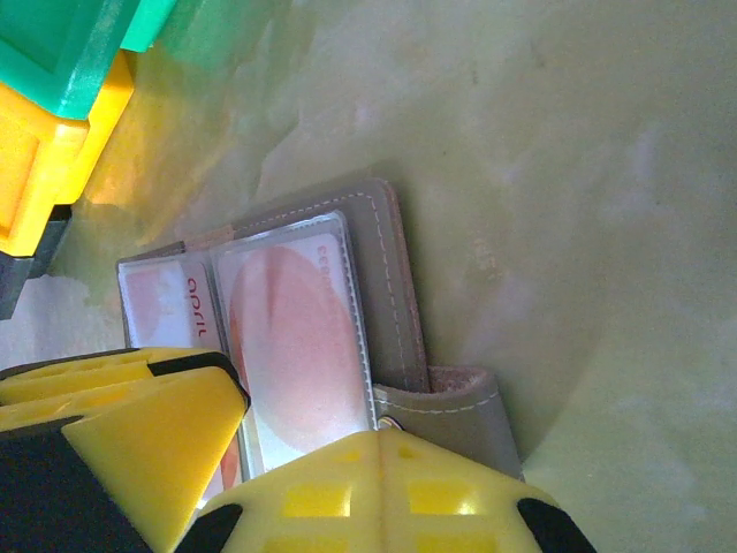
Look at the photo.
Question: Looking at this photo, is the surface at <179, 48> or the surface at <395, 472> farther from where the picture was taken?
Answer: The surface at <179, 48> is deeper.

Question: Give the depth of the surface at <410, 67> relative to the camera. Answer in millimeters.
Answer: It's about 89 millimetres away.

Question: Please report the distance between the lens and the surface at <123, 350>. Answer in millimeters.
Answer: It's 146 millimetres away.

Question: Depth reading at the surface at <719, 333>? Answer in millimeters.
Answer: Its depth is about 61 millimetres.

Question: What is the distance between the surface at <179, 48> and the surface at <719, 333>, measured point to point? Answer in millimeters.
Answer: My estimate is 167 millimetres.

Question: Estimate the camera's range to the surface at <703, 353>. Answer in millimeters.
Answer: 62 millimetres from the camera.

